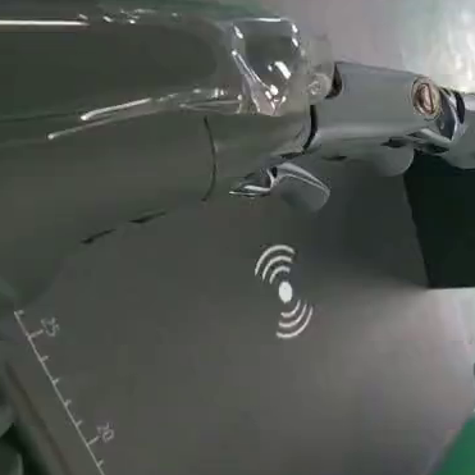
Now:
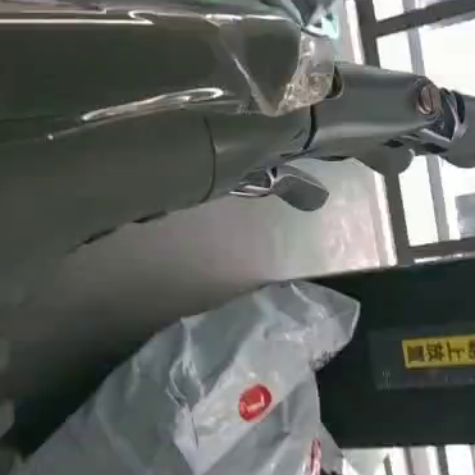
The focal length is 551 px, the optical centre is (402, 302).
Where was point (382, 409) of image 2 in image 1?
out of view
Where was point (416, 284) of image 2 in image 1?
out of view
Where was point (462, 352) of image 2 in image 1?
out of view
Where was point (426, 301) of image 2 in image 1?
out of view
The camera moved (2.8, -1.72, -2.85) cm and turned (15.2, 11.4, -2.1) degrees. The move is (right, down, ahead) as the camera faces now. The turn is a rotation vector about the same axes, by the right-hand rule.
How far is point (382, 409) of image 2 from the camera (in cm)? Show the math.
In image 1: out of view, so can't triangulate
Estimated depth ~ 44.3 cm
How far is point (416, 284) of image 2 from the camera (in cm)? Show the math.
In image 1: out of view, so can't triangulate
Estimated depth ~ 42.1 cm
